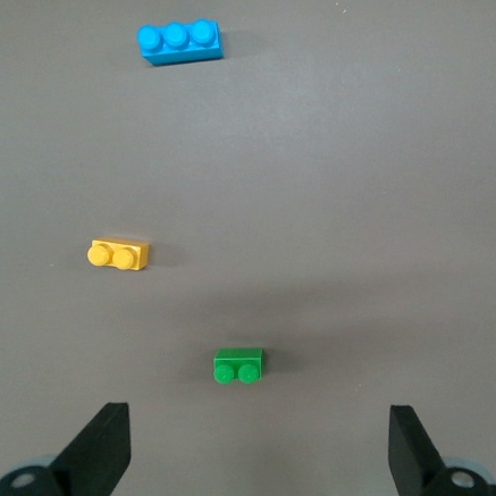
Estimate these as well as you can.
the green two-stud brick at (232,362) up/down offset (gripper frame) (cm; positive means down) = 13
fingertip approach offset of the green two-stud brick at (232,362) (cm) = 41
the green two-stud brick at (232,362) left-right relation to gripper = left
